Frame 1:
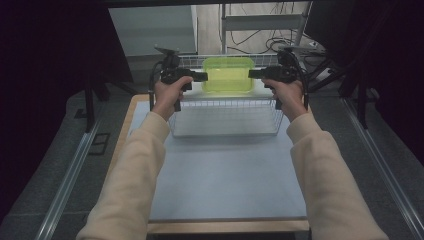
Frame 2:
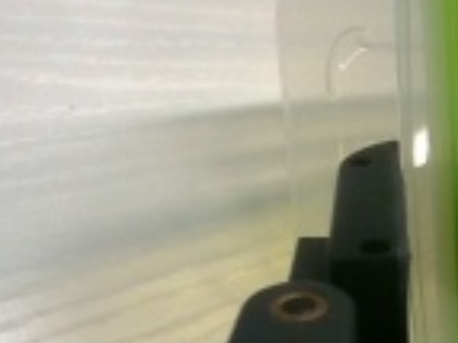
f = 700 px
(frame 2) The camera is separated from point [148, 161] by 37 cm.
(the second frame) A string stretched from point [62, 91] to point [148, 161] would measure 5 cm.
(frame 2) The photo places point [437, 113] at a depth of 10 cm.
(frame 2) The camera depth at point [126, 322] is 34 cm.
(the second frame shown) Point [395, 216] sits 9 cm from the camera.
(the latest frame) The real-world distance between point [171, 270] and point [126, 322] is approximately 4 cm.
